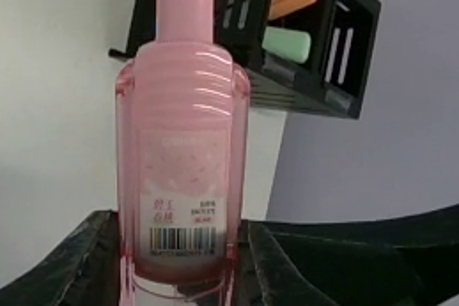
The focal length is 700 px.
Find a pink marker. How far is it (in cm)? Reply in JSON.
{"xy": [183, 89], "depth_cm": 13.4}
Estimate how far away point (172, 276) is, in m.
0.143
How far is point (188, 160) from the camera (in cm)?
13.8
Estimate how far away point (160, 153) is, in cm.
13.7
